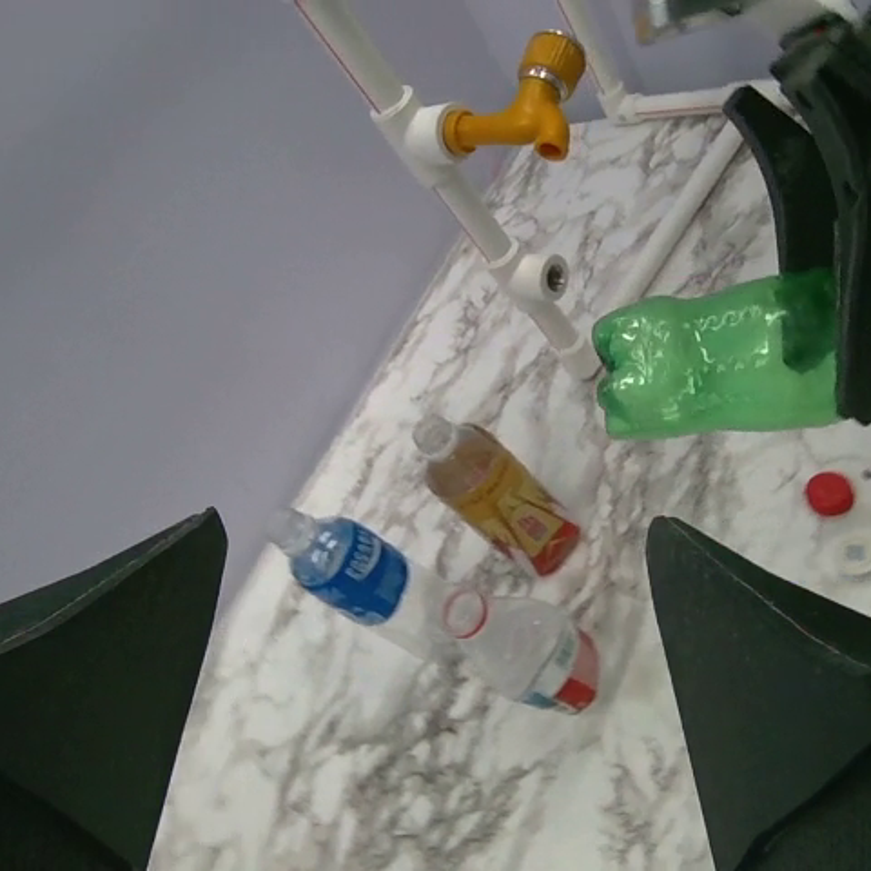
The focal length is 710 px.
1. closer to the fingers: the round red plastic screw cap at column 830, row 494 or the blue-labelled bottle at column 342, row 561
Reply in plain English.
The blue-labelled bottle.
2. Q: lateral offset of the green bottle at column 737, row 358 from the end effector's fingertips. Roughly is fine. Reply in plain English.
Something like 11 cm to the right.
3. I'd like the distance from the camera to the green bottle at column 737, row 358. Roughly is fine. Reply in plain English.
It's roughly 28 cm from the lens.
